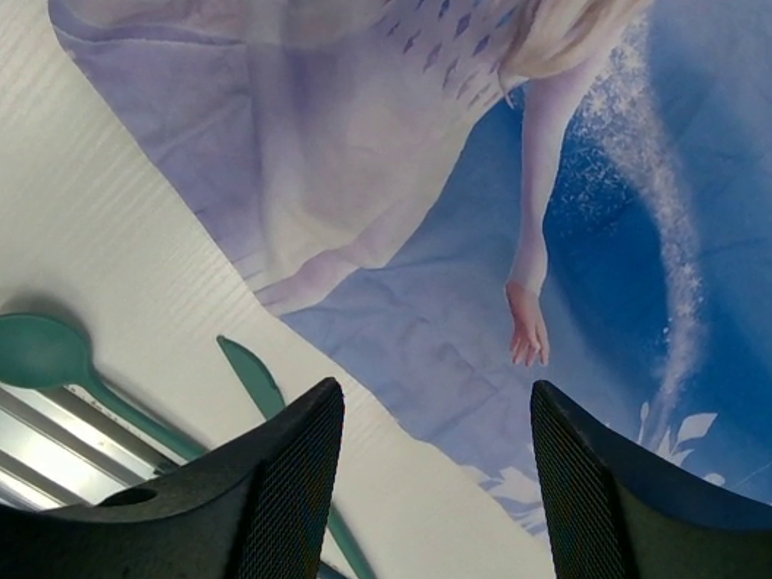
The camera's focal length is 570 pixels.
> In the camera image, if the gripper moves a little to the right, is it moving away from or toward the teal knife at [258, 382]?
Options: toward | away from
away from
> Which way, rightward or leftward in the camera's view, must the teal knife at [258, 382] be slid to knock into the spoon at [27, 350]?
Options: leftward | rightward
leftward
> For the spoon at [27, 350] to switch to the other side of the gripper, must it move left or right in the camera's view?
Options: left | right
right
